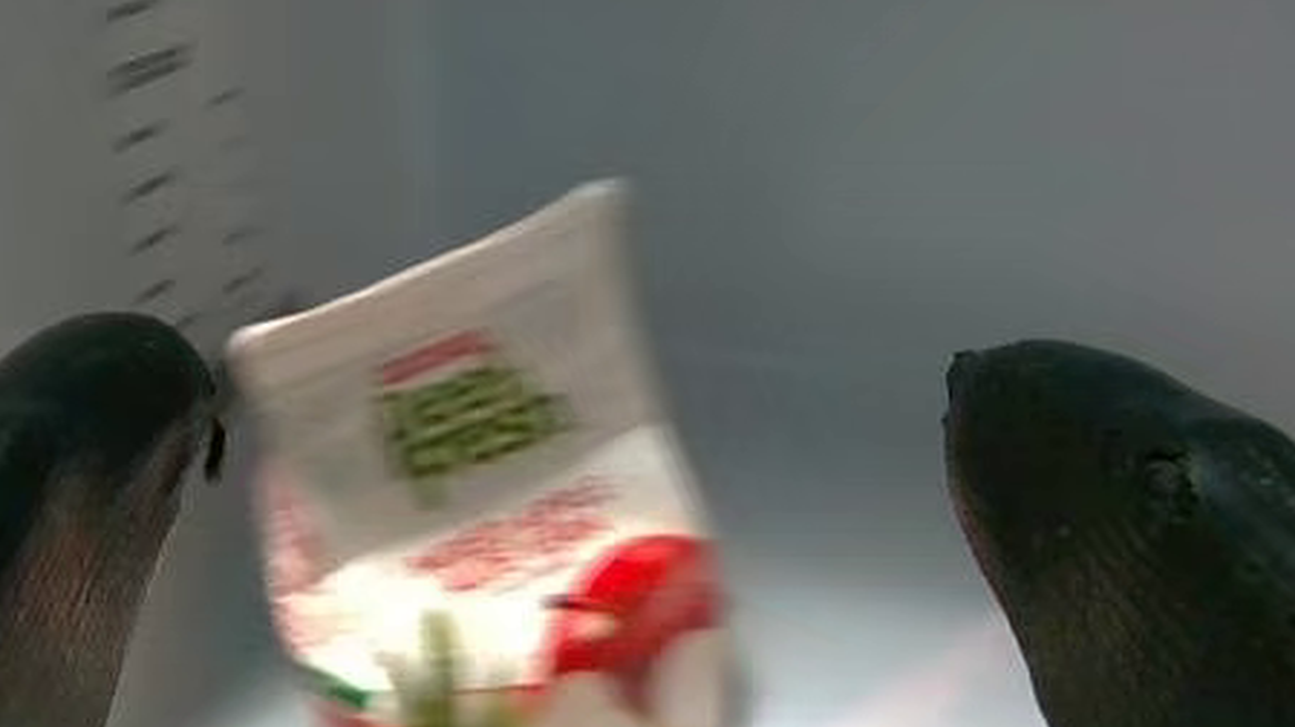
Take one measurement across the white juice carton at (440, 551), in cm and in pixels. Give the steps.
Physical span ≈ 7.8 cm
Endpoints: (272, 593), (694, 488)
Apparent span = sqrt((694 - 272)^2 + (593 - 488)^2) = 435 px
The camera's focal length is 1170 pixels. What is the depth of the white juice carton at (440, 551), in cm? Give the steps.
Distance from the camera = focal length * physical span / apparent span = 1170 * 7.8 / 435 = 21.0 cm
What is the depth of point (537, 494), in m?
0.205
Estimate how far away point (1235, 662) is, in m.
0.064
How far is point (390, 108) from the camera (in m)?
0.300
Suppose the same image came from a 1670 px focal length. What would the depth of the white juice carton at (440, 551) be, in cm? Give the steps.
Distance from the camera = focal length * physical span / apparent span = 1670 * 7.8 / 435 = 29.9 cm
